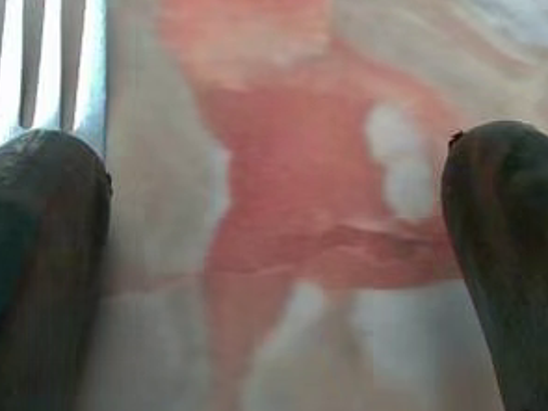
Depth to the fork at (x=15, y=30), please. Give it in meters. 0.125 meters.
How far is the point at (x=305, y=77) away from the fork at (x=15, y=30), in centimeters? 5.4 centimeters.
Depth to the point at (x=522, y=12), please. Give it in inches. 7.0 inches.
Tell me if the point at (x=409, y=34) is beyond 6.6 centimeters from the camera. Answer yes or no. Yes.
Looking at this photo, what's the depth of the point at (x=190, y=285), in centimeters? 11.4 centimeters.
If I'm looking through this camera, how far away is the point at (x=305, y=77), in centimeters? 14.6 centimeters.
